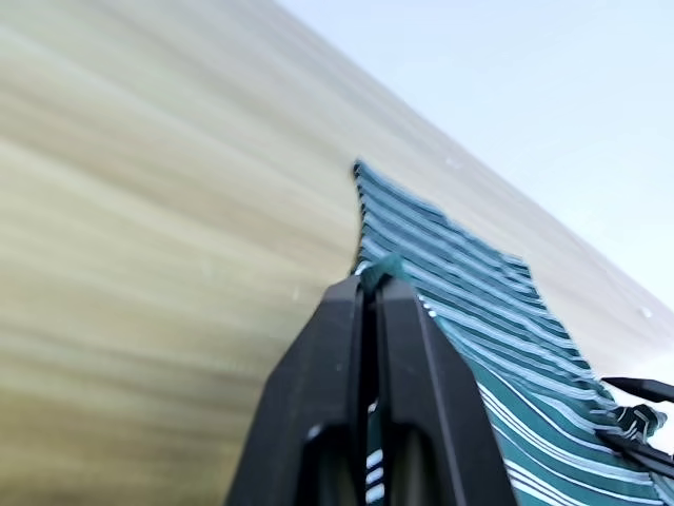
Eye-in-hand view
For this image, determine the depth of the spot at pixel (14, 213).
=> Approx. 0.112 m
How far into the scene is the spot at pixel (548, 77), counting from the camera?
=> Approx. 0.508 m
Which one is more in the foreground, the spot at pixel (529, 146) or the spot at pixel (103, 255)?
=> The spot at pixel (103, 255)
